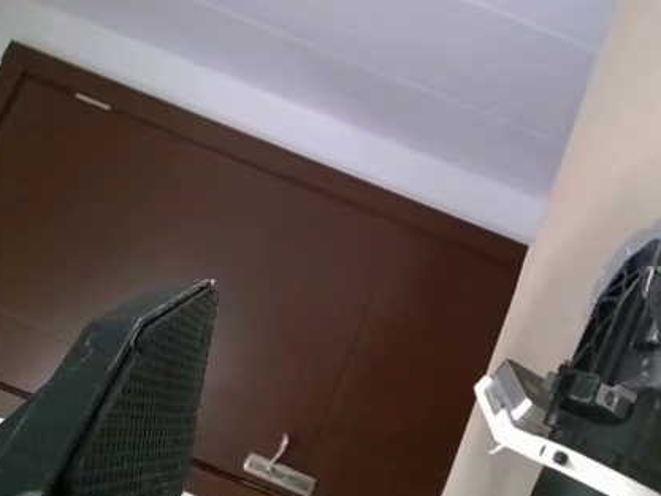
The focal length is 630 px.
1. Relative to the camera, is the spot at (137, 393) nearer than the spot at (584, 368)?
yes
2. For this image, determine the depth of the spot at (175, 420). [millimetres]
86 mm
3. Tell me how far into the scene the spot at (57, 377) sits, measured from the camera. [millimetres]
69 mm
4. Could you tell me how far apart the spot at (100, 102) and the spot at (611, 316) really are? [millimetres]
1461 mm
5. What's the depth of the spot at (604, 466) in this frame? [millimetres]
240 mm
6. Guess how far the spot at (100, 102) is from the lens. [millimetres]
1507 mm
